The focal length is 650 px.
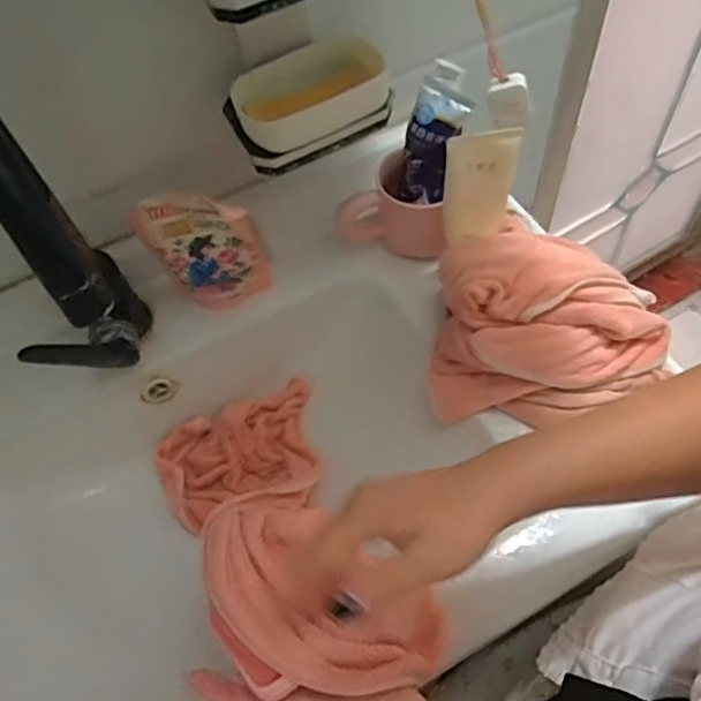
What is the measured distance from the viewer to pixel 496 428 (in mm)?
556

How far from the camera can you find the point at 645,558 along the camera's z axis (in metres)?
0.445

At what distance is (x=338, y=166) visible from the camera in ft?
2.157

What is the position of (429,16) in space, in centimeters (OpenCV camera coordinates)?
(7.1, -29.9, 57.9)

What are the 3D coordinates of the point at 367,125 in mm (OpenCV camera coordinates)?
(14, -185, 532)

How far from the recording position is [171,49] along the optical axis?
51.8 cm

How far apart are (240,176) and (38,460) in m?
0.332

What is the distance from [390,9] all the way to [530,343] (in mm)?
325

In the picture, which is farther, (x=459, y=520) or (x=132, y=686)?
(x=132, y=686)

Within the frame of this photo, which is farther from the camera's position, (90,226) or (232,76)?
(90,226)

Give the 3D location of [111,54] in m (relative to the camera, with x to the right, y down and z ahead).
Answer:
(-0.192, -0.238, 0.520)

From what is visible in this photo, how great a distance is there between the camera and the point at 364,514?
33.2cm

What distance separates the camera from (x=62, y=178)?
1.878 ft

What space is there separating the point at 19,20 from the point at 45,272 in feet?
1.017

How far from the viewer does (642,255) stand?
4.770 feet

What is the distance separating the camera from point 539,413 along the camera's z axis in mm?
530

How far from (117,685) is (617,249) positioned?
51.69 inches

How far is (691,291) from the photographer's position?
1471 millimetres

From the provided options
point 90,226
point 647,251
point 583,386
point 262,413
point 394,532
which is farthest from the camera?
point 647,251

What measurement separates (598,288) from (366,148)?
27.6 cm

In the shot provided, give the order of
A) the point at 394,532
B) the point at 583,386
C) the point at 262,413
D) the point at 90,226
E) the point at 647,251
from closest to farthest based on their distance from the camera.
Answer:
the point at 394,532, the point at 583,386, the point at 90,226, the point at 262,413, the point at 647,251

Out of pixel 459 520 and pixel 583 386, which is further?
pixel 583 386

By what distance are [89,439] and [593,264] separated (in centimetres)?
50.2
